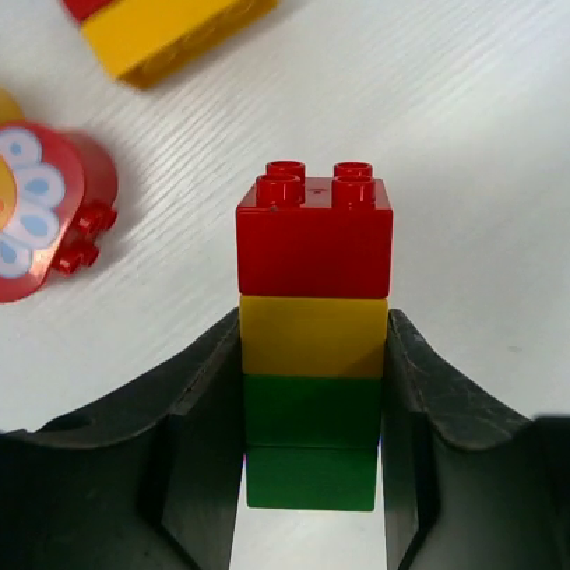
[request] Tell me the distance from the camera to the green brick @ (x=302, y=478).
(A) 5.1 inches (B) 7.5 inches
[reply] A
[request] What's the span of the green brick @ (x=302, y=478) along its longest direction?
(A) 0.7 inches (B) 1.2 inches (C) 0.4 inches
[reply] B
